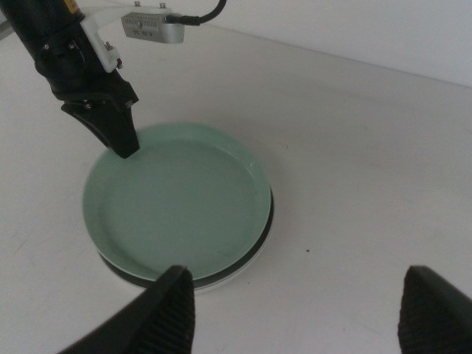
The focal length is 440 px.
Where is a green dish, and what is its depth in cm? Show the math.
Position in the image: (177, 206)
Edges: (83, 195), (271, 209)
Span in pixels = √((271 − 83)² + (209 − 195)²) = 189 px
Real span ≈ 19.4 cm
Depth = focal length × real span / span in pixels = 440 × 19.4 / 189 = 45.2 cm
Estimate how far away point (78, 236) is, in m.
0.475
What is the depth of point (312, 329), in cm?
40.0
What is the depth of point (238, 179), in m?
0.509
